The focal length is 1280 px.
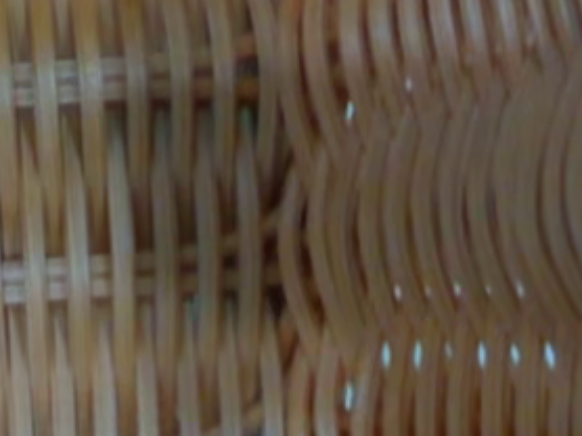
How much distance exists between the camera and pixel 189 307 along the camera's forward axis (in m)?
0.16

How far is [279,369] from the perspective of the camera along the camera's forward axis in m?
0.16

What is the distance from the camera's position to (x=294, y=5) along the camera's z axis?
0.527ft

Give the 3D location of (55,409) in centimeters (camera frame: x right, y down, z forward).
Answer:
(-3.0, 2.4, 16.0)

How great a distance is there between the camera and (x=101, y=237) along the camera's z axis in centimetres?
16.1

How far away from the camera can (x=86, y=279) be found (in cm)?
16.0

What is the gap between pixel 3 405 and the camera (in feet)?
0.52

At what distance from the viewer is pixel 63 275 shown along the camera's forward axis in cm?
16.0

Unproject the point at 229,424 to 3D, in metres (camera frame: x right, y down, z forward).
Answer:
(-0.008, 0.026, 0.161)

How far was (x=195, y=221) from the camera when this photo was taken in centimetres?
16.2

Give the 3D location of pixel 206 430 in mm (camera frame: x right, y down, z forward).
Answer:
(-11, 27, 161)

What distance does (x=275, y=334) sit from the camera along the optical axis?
0.16m
